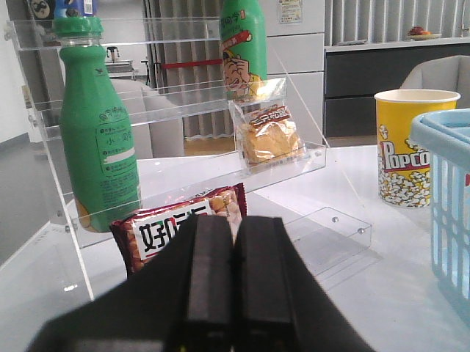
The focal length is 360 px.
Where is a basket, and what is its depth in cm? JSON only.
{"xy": [448, 213], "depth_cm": 35.3}
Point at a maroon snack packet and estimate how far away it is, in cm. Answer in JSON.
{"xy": [153, 230], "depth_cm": 33.5}
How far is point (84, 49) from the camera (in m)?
0.325
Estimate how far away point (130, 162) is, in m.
0.365
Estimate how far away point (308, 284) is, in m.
0.083
